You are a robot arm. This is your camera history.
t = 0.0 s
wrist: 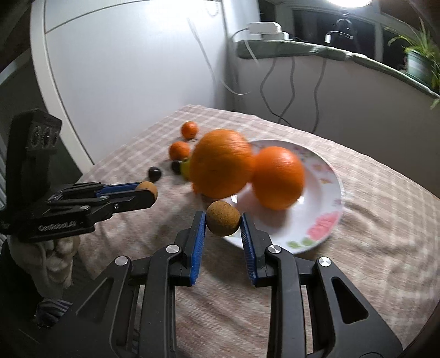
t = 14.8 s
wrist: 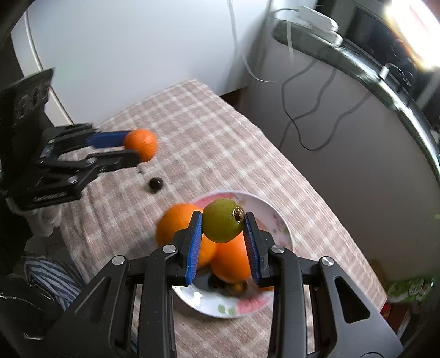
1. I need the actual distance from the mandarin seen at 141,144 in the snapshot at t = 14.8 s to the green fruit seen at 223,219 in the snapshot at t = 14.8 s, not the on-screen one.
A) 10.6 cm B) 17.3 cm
A
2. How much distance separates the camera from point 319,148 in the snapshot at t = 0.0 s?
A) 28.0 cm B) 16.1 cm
A
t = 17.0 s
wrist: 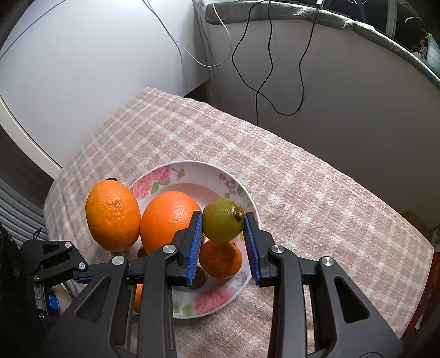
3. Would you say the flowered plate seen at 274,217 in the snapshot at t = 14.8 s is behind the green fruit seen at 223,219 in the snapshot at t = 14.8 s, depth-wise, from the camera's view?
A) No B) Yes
B
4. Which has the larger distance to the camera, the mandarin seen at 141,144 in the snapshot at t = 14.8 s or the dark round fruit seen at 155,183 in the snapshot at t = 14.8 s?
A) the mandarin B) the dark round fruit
B
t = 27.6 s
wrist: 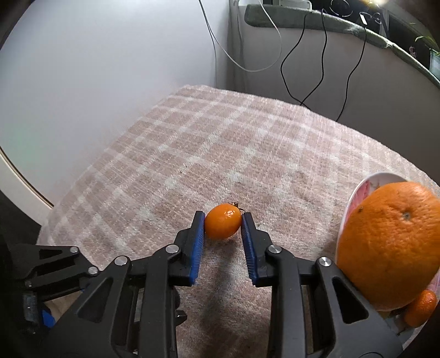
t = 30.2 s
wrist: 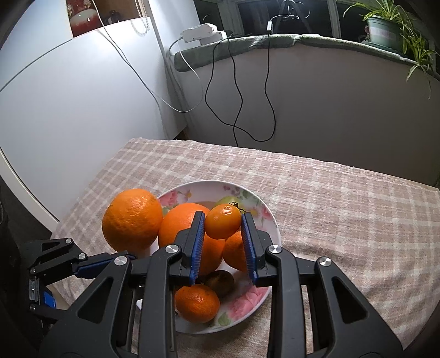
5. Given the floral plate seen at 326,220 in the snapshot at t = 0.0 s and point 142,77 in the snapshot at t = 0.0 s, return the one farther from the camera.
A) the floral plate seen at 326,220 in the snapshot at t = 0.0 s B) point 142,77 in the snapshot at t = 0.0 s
B
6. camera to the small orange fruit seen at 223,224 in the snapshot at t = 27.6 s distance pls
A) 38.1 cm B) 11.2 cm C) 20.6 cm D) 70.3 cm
B
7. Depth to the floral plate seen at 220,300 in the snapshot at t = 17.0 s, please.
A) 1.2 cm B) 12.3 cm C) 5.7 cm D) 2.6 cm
B
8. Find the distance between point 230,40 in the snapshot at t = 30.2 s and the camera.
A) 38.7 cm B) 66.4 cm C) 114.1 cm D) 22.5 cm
A
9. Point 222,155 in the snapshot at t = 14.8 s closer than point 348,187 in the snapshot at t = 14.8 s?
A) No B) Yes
B
